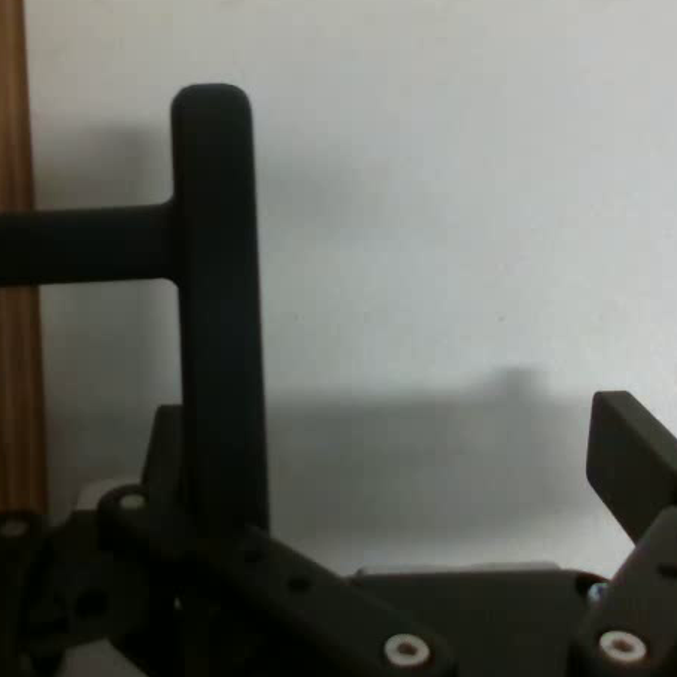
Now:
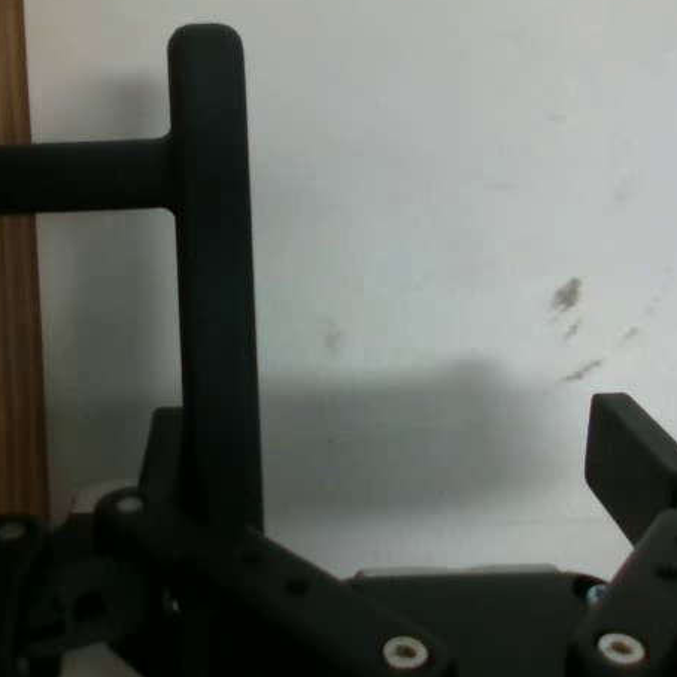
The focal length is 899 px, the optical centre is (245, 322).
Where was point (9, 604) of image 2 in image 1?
on the gripper
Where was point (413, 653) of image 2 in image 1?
on the gripper
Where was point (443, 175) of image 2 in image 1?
out of view
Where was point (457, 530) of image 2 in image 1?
out of view
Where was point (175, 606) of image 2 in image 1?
moved
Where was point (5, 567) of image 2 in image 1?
on the gripper
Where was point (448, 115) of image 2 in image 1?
out of view
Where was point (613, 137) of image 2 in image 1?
out of view
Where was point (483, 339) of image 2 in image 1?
out of view
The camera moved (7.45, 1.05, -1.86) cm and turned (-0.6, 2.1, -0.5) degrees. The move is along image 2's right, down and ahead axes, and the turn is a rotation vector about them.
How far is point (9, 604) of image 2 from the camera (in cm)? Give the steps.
Same point in image 1: it moves with the camera, so can't triangulate
Depth by eye ≈ 11.0 cm
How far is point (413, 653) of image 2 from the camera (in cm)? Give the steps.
Same point in image 1: it moves with the camera, so can't triangulate
Depth by eye ≈ 9.5 cm
